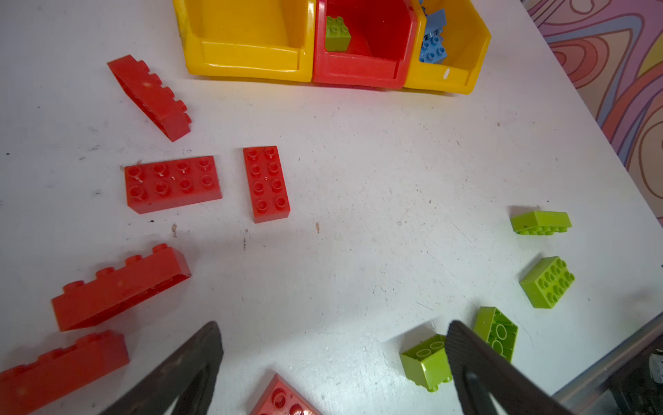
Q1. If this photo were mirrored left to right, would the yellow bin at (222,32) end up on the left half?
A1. no

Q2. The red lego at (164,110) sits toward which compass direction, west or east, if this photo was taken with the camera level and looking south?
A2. east

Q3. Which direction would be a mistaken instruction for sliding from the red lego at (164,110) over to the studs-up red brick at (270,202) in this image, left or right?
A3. left

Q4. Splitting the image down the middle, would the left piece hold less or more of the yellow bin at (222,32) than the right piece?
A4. more

